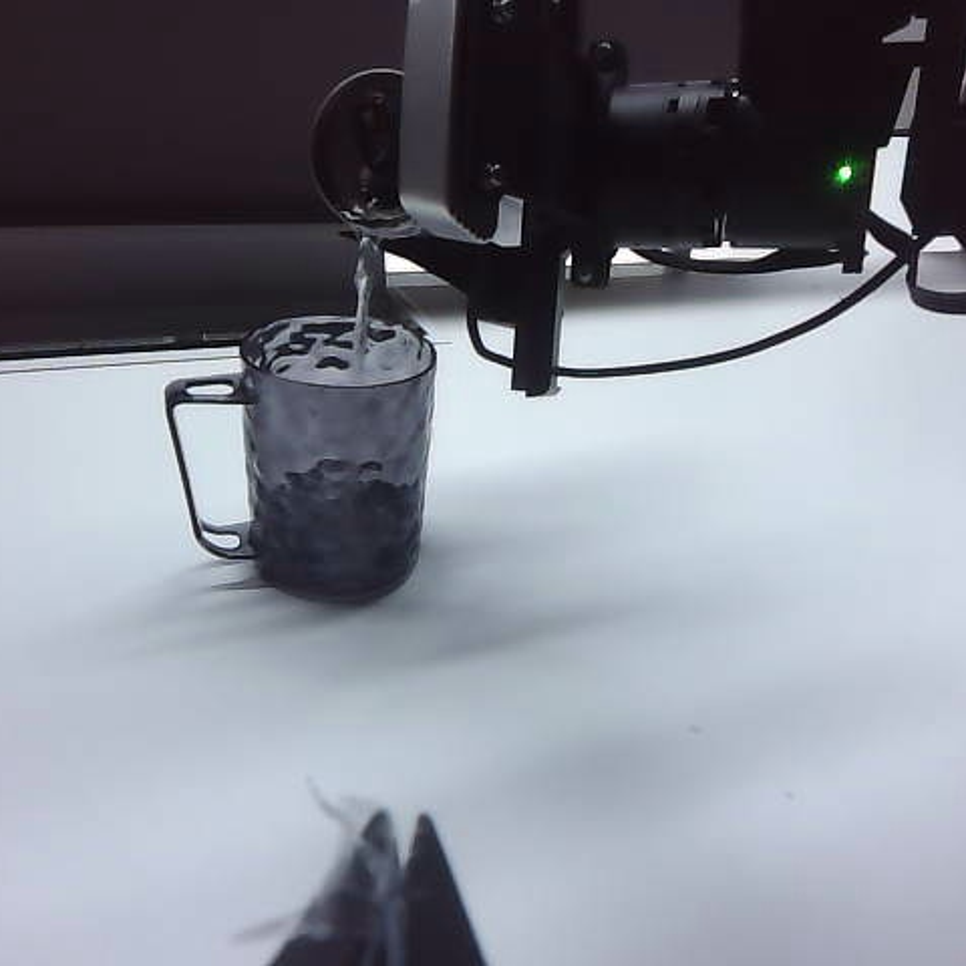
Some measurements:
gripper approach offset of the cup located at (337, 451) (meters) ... 0.245
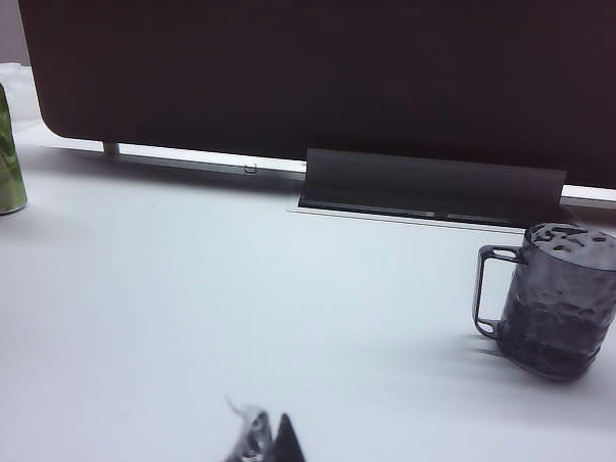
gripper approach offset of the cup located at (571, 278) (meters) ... 0.206
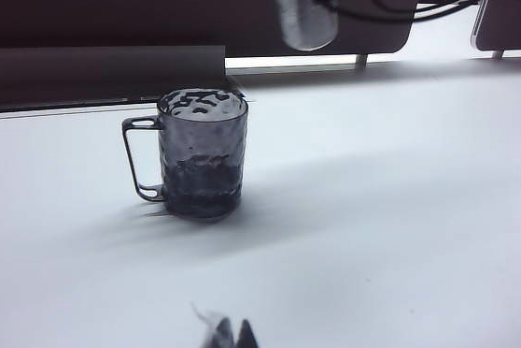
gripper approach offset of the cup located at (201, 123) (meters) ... 0.243
